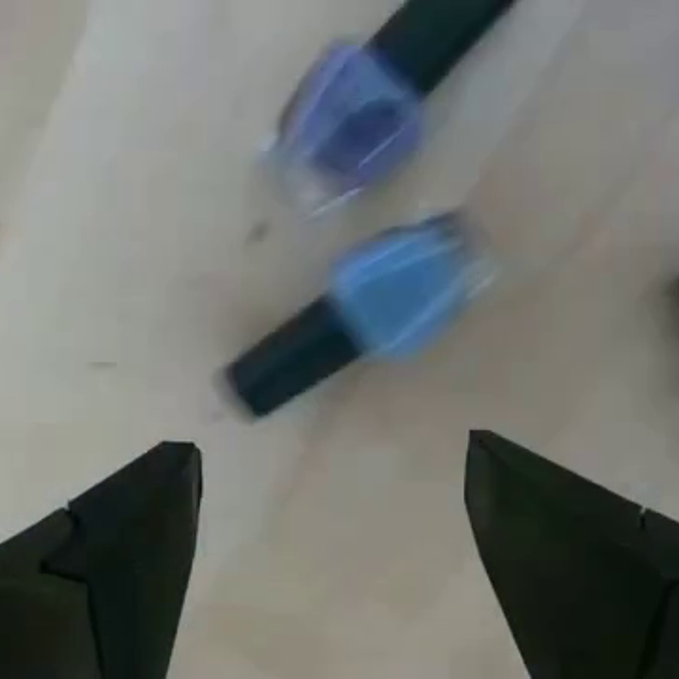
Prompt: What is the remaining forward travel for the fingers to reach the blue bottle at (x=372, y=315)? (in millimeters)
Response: The approach-axis offset between the TCP and the blue bottle at (x=372, y=315) is 31 millimeters.

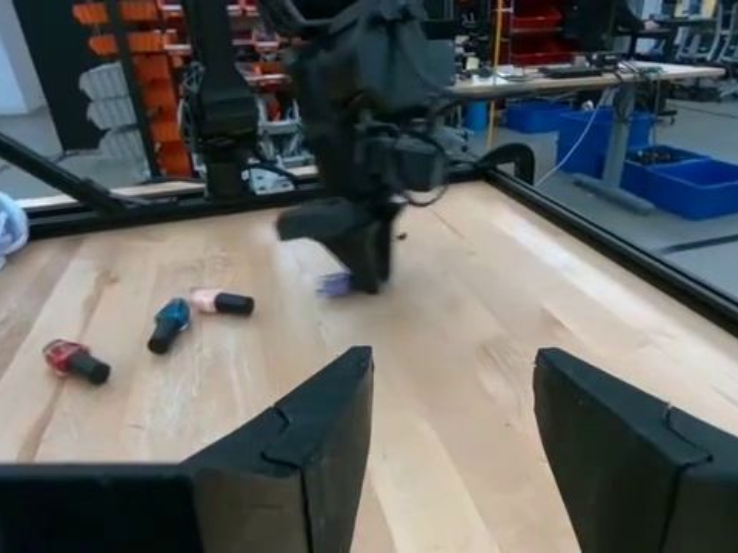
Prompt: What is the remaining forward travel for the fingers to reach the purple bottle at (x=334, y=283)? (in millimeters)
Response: The approach-axis offset between the TCP and the purple bottle at (x=334, y=283) is 337 millimeters.

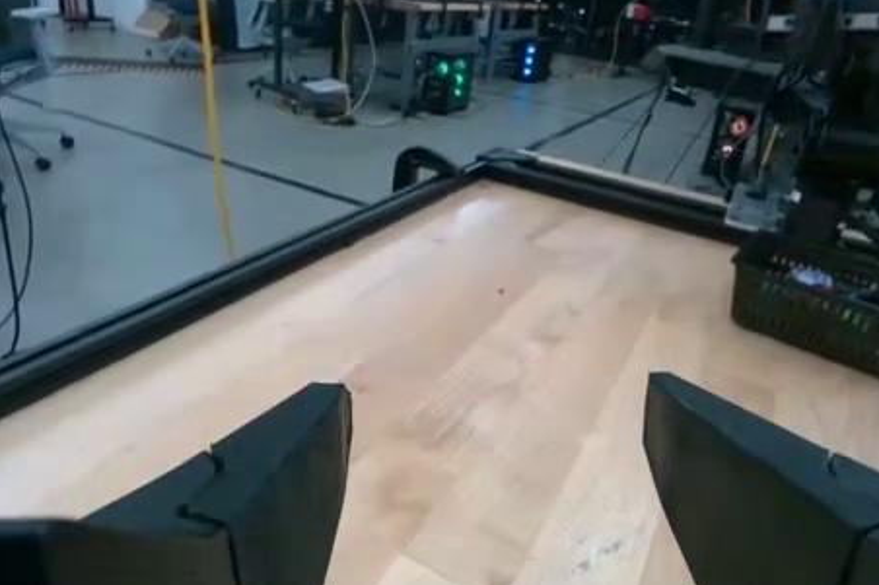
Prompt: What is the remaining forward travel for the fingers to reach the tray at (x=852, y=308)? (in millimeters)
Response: The approach-axis offset between the TCP and the tray at (x=852, y=308) is 310 millimeters.

